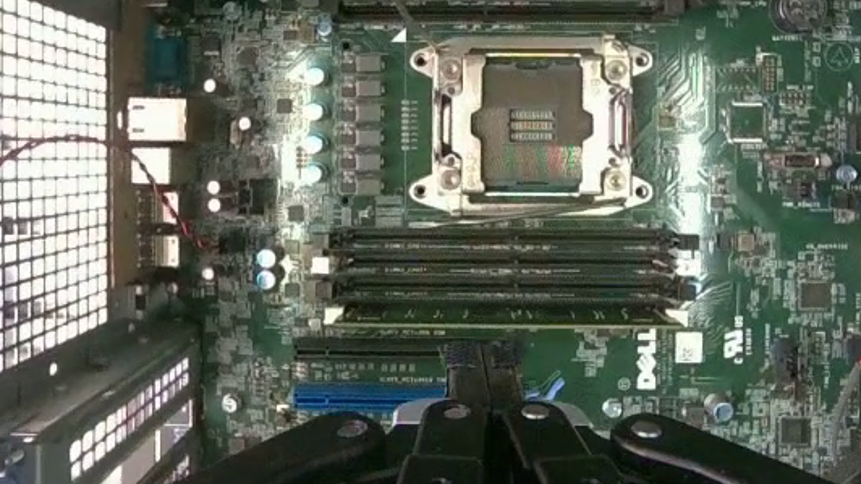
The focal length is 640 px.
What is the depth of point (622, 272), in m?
0.27
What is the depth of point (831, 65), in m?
0.27
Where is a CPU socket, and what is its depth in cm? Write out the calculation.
Position in the image: (533, 110)
Opposite edges: (432, 126), (630, 126)
Span in the image = 630 - 432 = 198 px
Real span ~ 8.3 cm
Distance from the camera = focal length * real span / span in the image = 640 * 8.3 / 198 = 26.8 cm
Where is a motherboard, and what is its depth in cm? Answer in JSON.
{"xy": [429, 131], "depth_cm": 27.4}
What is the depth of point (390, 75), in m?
0.27
